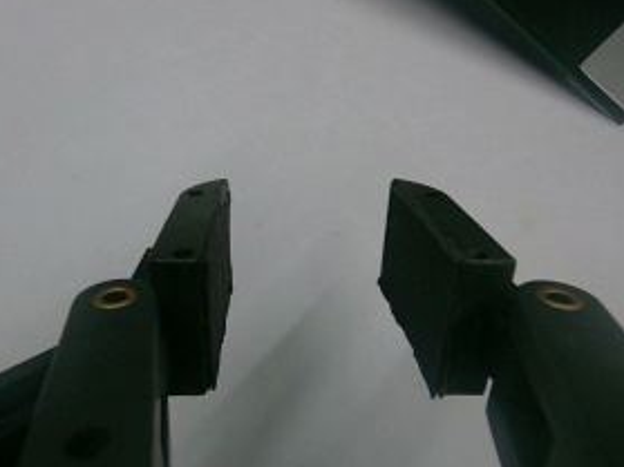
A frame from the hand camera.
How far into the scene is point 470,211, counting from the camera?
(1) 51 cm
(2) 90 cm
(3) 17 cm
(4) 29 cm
(3) 17 cm
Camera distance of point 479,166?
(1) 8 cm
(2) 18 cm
(2) 18 cm
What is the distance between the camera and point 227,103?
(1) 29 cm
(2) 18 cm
(2) 18 cm
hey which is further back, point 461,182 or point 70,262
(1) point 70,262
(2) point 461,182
(2) point 461,182
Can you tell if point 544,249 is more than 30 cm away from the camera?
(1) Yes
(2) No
(2) No
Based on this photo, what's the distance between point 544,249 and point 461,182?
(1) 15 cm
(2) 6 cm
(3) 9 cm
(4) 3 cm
(4) 3 cm
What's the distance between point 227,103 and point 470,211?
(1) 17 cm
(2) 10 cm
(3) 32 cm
(2) 10 cm
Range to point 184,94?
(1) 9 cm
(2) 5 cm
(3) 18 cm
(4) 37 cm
(3) 18 cm
